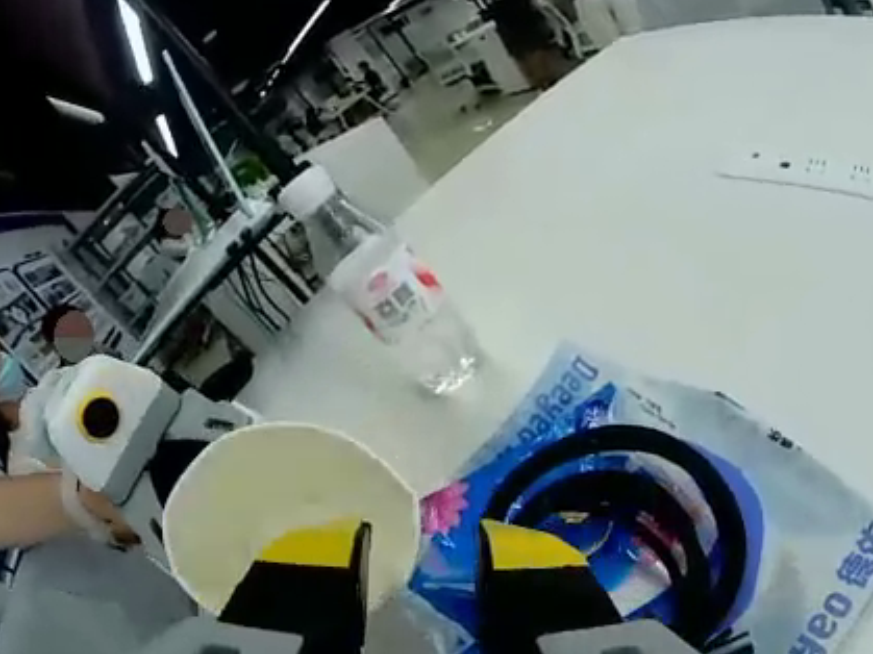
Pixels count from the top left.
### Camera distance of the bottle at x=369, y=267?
Approximately 0.250 metres

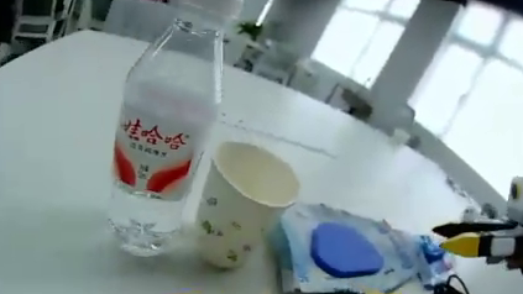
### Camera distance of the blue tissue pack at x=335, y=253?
Approximately 0.258 metres

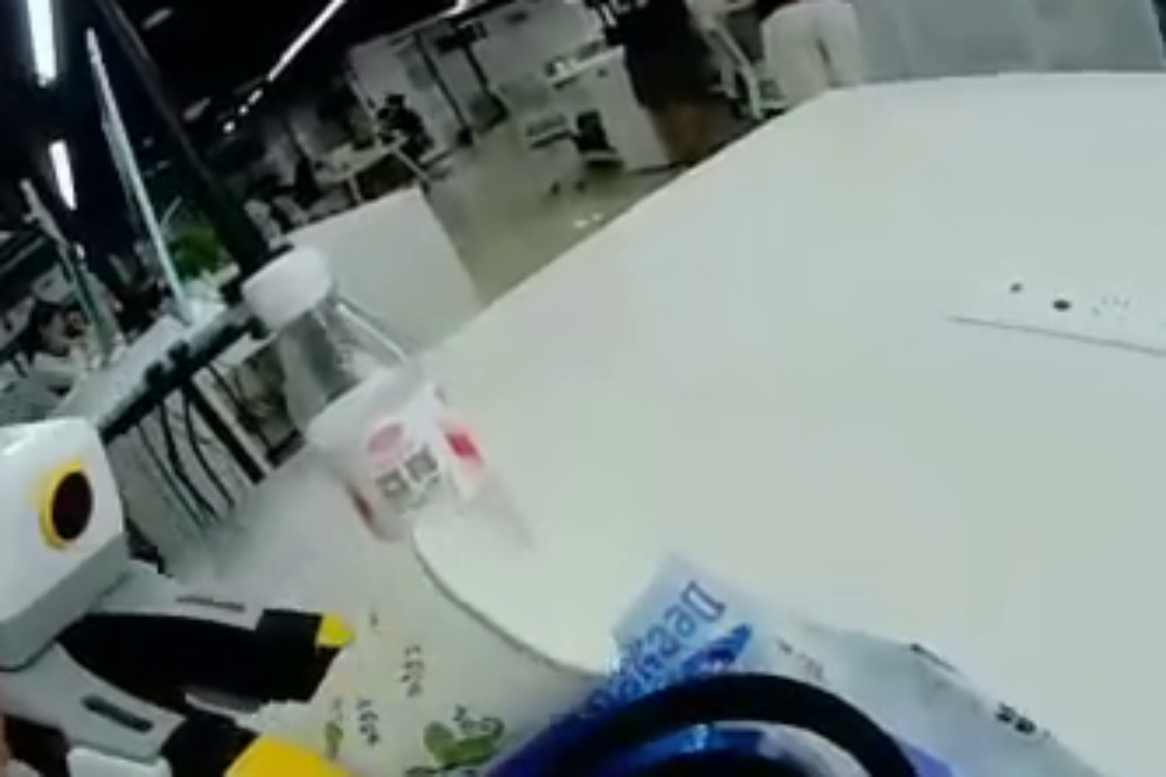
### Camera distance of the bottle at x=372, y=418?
Approximately 0.262 metres

